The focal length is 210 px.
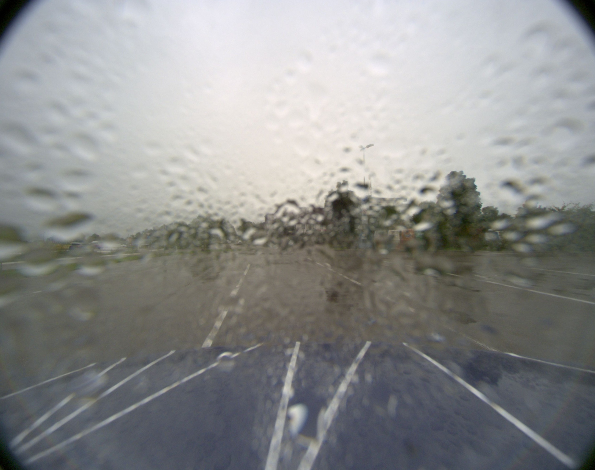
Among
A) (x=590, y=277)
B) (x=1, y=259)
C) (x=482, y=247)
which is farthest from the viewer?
(x=1, y=259)

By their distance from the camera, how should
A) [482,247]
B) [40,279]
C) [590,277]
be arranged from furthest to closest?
[482,247] > [40,279] > [590,277]

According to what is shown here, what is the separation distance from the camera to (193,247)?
4750cm

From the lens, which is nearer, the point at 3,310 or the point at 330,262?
the point at 3,310

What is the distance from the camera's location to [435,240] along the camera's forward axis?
16079 mm

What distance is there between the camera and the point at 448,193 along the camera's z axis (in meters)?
18.7

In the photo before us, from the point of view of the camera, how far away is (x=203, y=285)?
7.44 metres

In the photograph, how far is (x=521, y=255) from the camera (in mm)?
14102

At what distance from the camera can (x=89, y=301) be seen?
5579mm

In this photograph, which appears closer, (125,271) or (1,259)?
(125,271)

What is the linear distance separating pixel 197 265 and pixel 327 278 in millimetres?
8202

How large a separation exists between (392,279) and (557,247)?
1405 cm

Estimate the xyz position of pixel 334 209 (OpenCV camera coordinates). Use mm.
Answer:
(4011, -3076, 23388)

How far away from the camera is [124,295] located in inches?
240

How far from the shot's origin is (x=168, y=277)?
8.71m

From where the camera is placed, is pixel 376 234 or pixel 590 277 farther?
pixel 376 234

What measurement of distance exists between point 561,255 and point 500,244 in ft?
9.20

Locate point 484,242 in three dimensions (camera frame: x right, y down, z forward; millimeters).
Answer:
(15336, 459, 17203)

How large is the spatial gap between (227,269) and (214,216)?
65.7 ft

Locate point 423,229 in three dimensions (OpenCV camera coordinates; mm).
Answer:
(10902, -717, 18272)

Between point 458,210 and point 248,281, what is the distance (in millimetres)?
19017

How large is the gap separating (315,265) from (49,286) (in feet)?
34.5

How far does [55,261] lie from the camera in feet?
77.6
